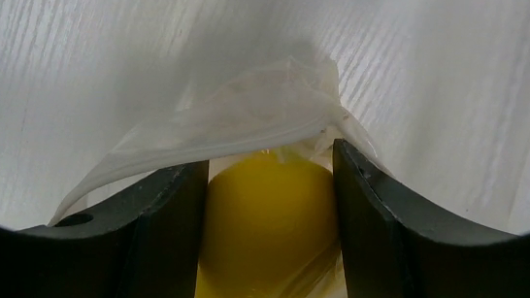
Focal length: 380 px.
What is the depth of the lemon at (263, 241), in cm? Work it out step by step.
Real span ~ 4.3 cm
Opposite edges: (203, 235), (337, 249)
Span in pixels = sqrt((337 - 203)**2 + (249 - 235)**2) = 135 px
Distance from the camera = focal length * real span / span in pixels = 380 * 4.3 / 135 = 12.1 cm
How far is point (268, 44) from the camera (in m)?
0.17
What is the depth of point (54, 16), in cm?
16.4
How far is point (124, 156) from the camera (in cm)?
18.2
